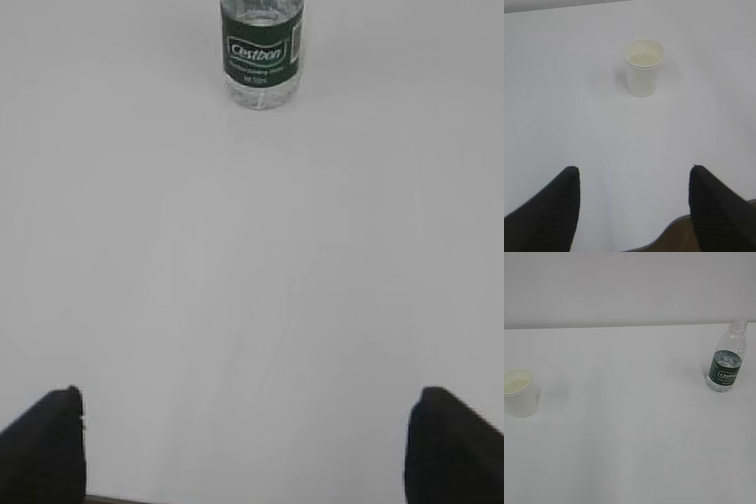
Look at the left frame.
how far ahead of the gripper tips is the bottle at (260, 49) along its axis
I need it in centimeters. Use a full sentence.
The approach depth from the fingertips to the bottle at (260, 49) is about 36.1 centimeters.
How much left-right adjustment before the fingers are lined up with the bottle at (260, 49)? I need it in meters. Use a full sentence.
With respect to the gripper tips, the lateral displacement of the bottle at (260, 49) is 0.020 meters to the right.
